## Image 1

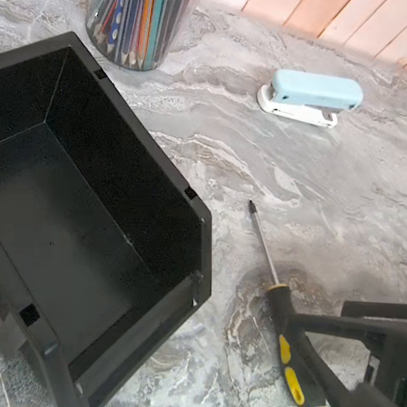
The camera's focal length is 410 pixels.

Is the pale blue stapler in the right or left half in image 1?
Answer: right
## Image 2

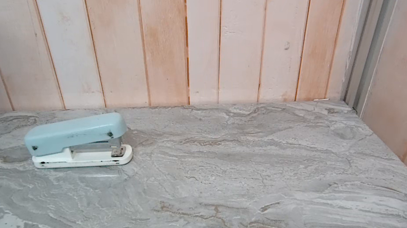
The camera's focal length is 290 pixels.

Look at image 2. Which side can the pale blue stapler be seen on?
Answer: left
